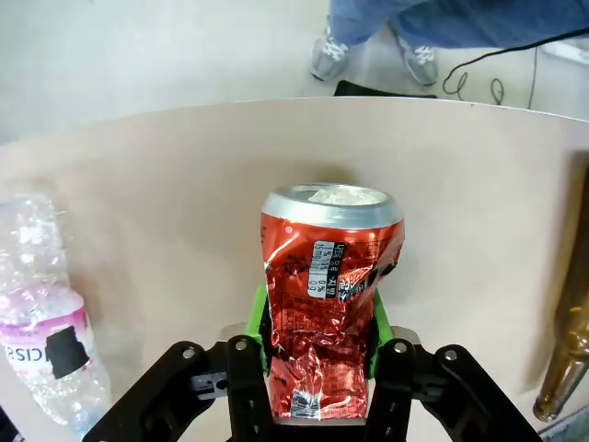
| crushed red can pixel | <326, 296> |
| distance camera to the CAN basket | Not in frame. |
